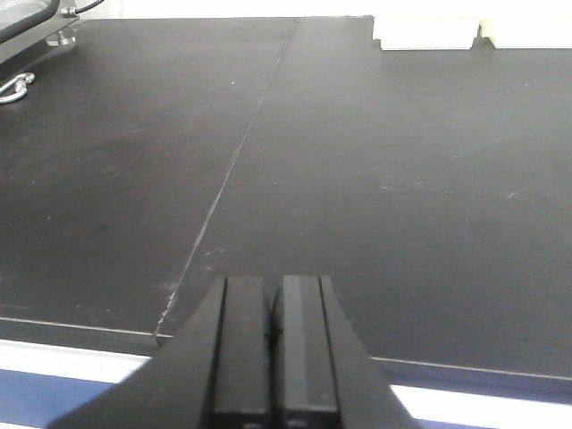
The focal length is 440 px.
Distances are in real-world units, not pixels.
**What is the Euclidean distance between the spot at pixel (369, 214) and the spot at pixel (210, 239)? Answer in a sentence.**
From the spot at pixel (369, 214) to the spot at pixel (210, 239) it is 5.1 inches.

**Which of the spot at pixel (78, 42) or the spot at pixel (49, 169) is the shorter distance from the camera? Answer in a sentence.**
In the depth comparison of the spot at pixel (78, 42) and the spot at pixel (49, 169), the closer one is the spot at pixel (49, 169).

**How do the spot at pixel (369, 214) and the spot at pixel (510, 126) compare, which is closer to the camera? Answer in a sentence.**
The nearer to the camera, of the spot at pixel (369, 214) and the spot at pixel (510, 126), is the spot at pixel (369, 214).

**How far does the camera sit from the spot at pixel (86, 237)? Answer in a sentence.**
From the viewpoint of this photo, the spot at pixel (86, 237) is 14.2 inches away.

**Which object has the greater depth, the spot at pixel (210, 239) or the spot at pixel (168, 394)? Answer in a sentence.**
Measured from the camera, the farther of the spot at pixel (210, 239) and the spot at pixel (168, 394) is the spot at pixel (210, 239).

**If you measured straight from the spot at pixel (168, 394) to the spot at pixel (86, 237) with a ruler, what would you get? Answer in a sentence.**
Going straight from the spot at pixel (168, 394) to the spot at pixel (86, 237) covers 12.7 inches.

